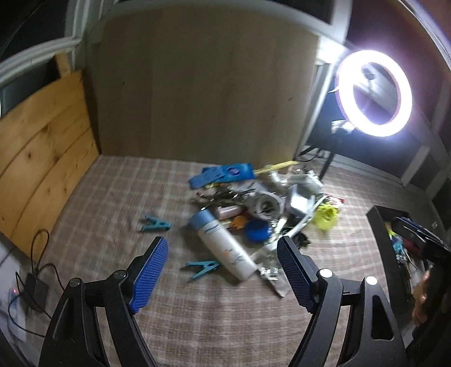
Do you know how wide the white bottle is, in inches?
1.8
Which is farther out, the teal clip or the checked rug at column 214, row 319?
teal clip
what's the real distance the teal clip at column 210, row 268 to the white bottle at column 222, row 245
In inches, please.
1.7
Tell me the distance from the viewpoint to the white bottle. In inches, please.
10.8
